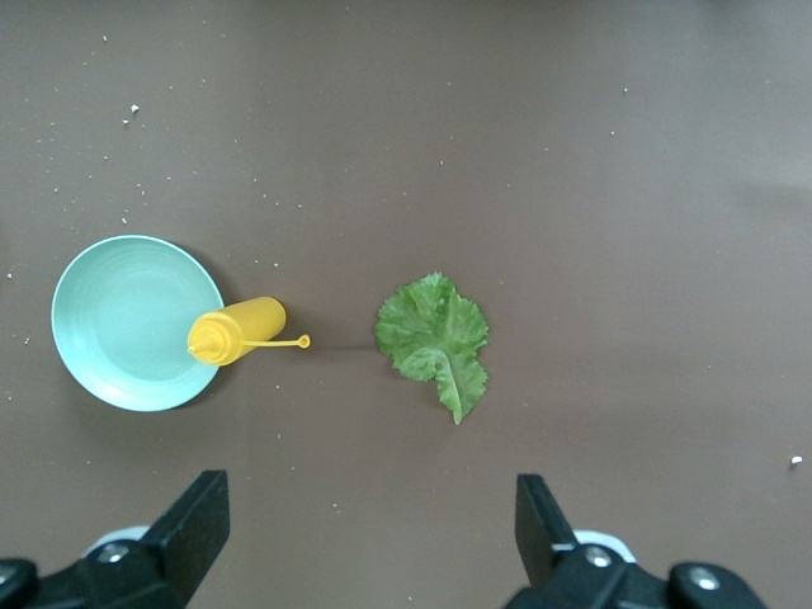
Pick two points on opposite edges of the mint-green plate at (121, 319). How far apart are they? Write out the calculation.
True size ≈ 19.9 cm
Edges: (128, 410), (142, 236)
Size in pixels = √((142 - 128)² + (410 - 236)²) = 175 px
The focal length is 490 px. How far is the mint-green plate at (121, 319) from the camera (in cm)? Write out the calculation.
Depth = focal length · true size / size in pixels = 490 · 19.9 / 175 = 55.7 cm
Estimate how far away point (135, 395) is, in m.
0.561
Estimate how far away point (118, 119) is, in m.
0.536
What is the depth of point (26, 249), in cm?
55.8
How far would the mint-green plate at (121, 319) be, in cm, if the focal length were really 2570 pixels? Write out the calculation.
Depth = focal length · true size / size in pixels = 2570 · 19.9 / 175 = 292.2 cm
